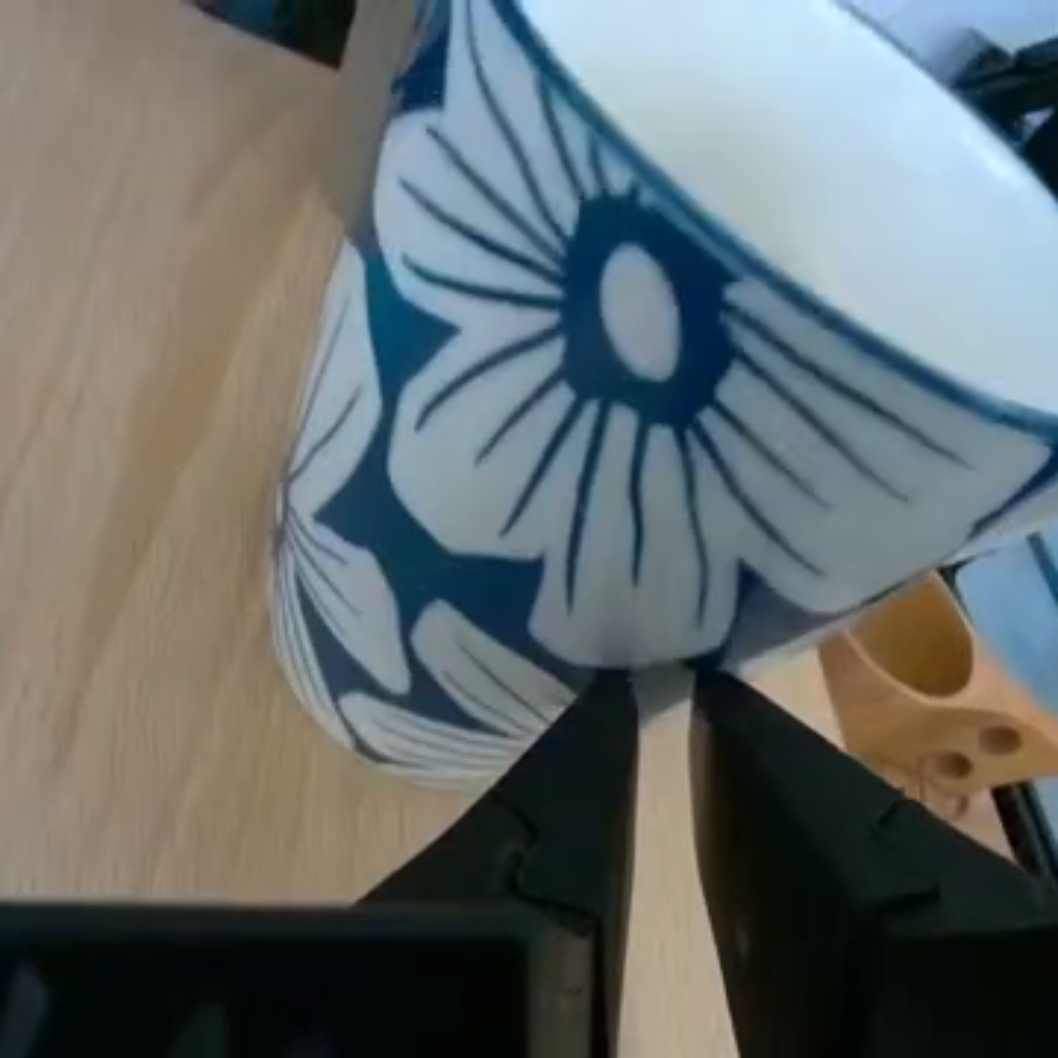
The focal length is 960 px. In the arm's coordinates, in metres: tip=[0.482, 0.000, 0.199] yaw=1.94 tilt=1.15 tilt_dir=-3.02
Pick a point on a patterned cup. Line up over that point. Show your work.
Patterned cup: at (642, 383)
Where the gripper would land: (652, 705)
Error right in the picture ≈ -0.023 m
Error up in the picture ≈ 0.006 m
Picture right, in the arm's axes = (cos(yaw), sin(yaw)) = (cos(1.94), sin(1.94)) = (-0.361, 0.933)
Picture up, in the arm's axes = (-sin(yaw), cos(yaw)) = (-0.933, -0.361)
Move = error right × picture right + error up × picture up = -0.023 × (-0.361, 0.933) + 0.006 × (-0.933, -0.361) = (0.003, -0.024) m
Target = tip + move = (0.482, 0.000) + (0.003, -0.024) = (0.485, -0.024) m
Length of the move = √(0.003² + (-0.024)²) = 0.024 m
Already lined up (within 0.02 m)? 0.024 ≥ 0.02, so no
